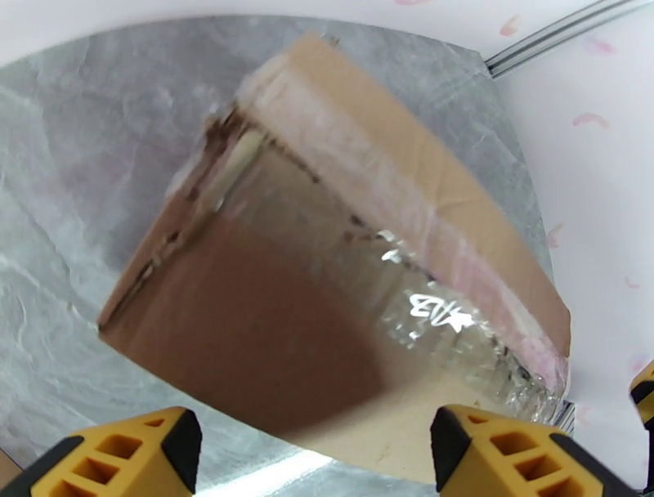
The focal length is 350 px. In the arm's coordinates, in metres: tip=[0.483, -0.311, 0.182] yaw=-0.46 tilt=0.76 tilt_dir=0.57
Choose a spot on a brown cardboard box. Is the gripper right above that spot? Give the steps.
Brown cardboard box: pixel (260, 307)
Where the gripper would land: (311, 415)
Gap right in the image ≈ -0.018 m
Gap up in the image ≈ 0.034 m
Image right, in the arm's axes = (cos(yaw), sin(yaw)) = (cos(-0.46), sin(-0.46)) = (0.896, -0.444)
Image up, in the arm's axes = (-sin(yaw), cos(yaw)) = (0.444, 0.896)
Move = gap right × image right + gap up × image up = -0.018 × (0.896, -0.444) + 0.034 × (0.444, 0.896) = (-0.001, 0.038) m
Target = tip + move = (0.483, -0.311) + (-0.001, 0.038) = (0.482, -0.273) m
Length of the move = √((-0.001)² + 0.038²) = 0.038 m
Lined up (within 0.02 m)? 0.038 ≥ 0.02, so no
